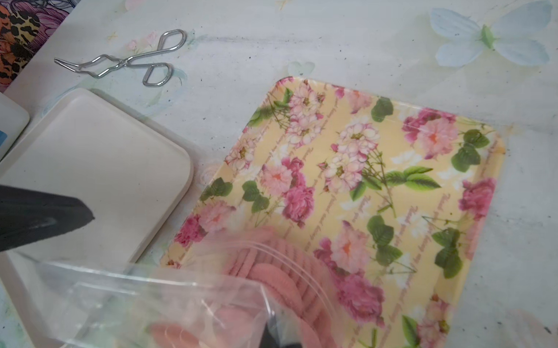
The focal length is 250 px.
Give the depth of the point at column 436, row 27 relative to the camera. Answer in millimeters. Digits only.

275

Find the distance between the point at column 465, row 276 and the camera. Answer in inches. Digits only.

6.1

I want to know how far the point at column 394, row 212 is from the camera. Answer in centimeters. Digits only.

19.7

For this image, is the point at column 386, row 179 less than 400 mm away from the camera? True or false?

true

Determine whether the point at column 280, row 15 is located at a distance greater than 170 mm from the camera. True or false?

true

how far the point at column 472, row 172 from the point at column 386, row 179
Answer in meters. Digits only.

0.065

